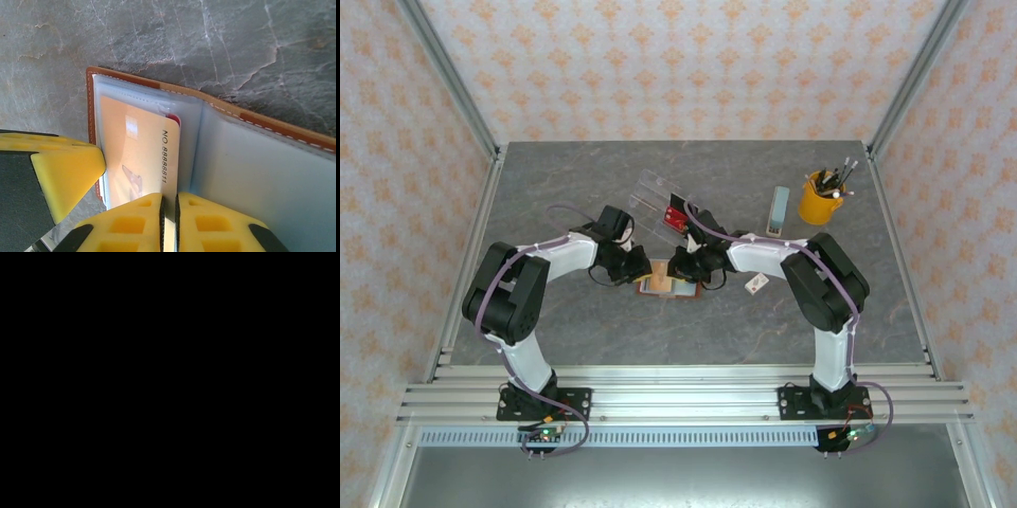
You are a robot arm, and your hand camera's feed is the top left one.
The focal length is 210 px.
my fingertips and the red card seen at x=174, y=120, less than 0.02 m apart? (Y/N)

N

